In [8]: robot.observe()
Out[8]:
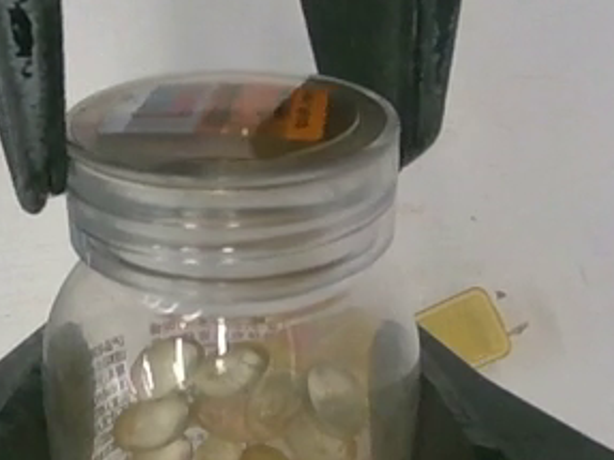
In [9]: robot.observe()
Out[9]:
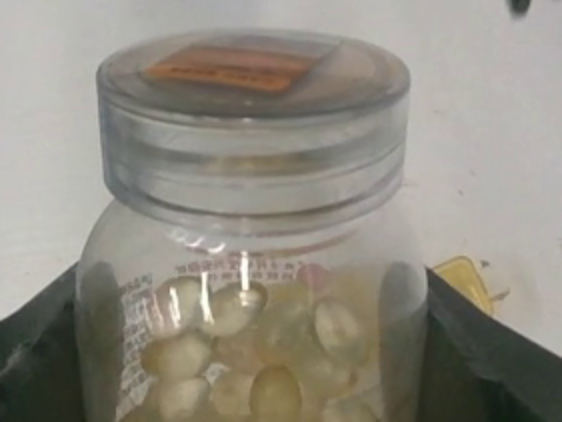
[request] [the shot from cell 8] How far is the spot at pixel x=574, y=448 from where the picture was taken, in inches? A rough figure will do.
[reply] The picture puts the spot at pixel x=574, y=448 at a depth of 4 inches.
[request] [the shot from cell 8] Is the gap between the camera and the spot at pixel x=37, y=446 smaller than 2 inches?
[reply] No.
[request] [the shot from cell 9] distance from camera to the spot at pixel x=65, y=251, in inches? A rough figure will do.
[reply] In camera coordinates, the spot at pixel x=65, y=251 has a depth of 14 inches.
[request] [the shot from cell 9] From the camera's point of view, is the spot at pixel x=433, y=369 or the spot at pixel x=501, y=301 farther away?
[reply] Of the pair the spot at pixel x=501, y=301 and the spot at pixel x=433, y=369, the one farther out is the spot at pixel x=501, y=301.
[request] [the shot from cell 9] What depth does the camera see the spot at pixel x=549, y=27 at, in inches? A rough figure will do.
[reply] Looking through the camera, the spot at pixel x=549, y=27 is about 16 inches away.
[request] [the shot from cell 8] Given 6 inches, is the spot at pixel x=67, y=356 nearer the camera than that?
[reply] Yes.
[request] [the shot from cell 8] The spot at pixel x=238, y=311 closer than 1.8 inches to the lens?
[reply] No.
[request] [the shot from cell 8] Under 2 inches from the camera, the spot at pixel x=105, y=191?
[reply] No.
